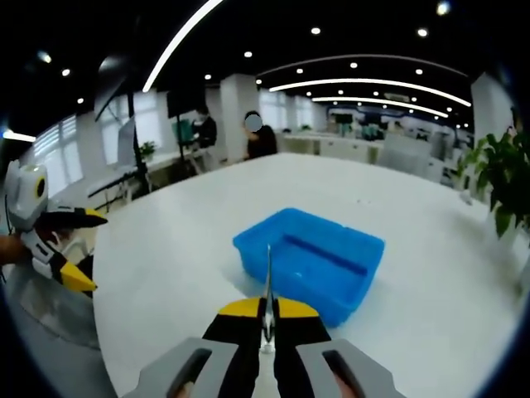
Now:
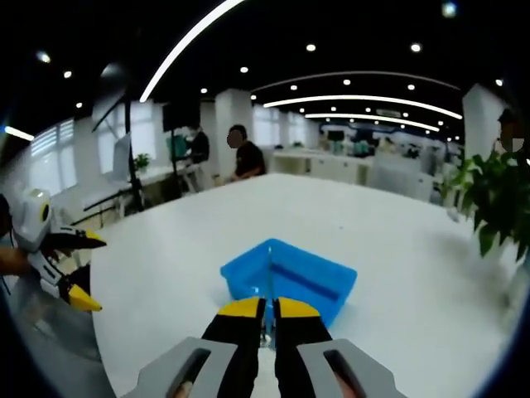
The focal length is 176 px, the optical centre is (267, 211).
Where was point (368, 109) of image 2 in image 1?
[375, 93]
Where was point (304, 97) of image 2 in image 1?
[310, 80]
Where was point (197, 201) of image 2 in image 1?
[206, 181]
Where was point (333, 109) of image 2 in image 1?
[340, 92]
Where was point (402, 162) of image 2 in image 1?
[412, 146]
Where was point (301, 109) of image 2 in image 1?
[308, 93]
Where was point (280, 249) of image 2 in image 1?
[298, 218]
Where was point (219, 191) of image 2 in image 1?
[229, 170]
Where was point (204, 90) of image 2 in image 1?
[208, 77]
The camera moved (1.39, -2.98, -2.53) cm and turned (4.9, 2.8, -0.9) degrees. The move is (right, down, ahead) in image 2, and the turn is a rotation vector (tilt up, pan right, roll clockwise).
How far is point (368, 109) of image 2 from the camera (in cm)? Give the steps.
Same point in image 1: (375, 93)
Lens distortion: too large to triangulate
Estimated depth ~ 377.3 cm
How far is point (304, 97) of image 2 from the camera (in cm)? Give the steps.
Same point in image 1: (310, 80)
Lens distortion: too large to triangulate
Estimated depth ~ 396.3 cm
